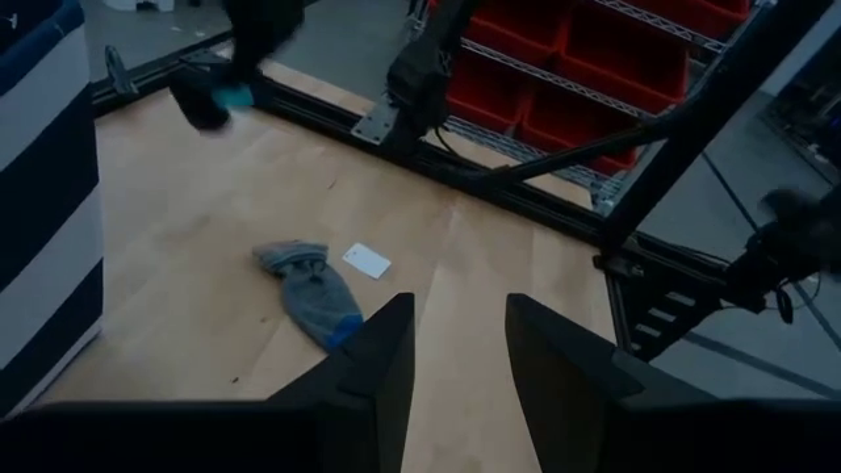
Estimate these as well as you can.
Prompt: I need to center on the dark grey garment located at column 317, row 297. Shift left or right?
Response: Looks like left.

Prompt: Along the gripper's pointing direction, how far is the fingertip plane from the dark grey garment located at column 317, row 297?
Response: Still 0.281 m.

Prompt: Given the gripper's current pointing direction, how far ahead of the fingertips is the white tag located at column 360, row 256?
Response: 0.369 m or so.

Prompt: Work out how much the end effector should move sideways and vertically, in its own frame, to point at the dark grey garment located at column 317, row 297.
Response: It's 0.117 m left and 0.142 m down in the gripper's frame.

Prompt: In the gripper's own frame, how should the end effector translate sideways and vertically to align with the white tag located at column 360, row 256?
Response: In the gripper's own frame, pointing the fingers straight at the white tag located at column 360, row 256 calls for a shift of 0.086 m left and 0.134 m down.

